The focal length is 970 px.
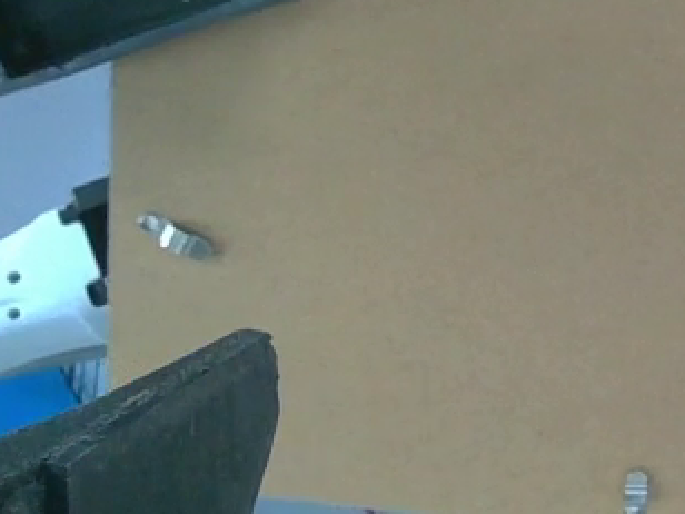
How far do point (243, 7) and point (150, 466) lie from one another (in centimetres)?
18.2

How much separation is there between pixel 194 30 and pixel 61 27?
34 millimetres

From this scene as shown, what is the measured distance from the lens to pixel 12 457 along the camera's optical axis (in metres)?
0.104

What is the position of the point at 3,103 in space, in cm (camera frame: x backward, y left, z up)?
(-80.7, 24.5, 11.6)

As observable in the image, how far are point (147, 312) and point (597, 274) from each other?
0.141m

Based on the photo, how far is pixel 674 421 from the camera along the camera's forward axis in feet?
1.056

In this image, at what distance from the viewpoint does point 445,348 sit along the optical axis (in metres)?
0.320

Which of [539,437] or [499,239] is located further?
[539,437]

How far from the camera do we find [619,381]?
0.318 m

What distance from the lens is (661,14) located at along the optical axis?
26.8 centimetres

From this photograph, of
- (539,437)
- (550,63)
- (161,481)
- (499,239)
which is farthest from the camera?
(539,437)

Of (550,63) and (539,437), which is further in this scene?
(539,437)

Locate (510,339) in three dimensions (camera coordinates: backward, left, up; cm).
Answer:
(-31.6, -5.5, -2.7)

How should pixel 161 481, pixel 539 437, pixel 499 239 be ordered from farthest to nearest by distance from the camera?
pixel 539 437, pixel 499 239, pixel 161 481

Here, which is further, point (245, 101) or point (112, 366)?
point (112, 366)

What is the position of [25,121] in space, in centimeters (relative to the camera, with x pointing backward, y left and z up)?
(-82.1, 23.4, 10.5)

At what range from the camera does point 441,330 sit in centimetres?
31.8

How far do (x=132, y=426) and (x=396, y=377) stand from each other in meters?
0.218

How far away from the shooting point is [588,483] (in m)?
0.335

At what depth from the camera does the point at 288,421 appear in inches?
13.18

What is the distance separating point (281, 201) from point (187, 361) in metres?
0.172

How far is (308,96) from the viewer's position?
11.45 inches

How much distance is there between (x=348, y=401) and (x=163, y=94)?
0.113 m
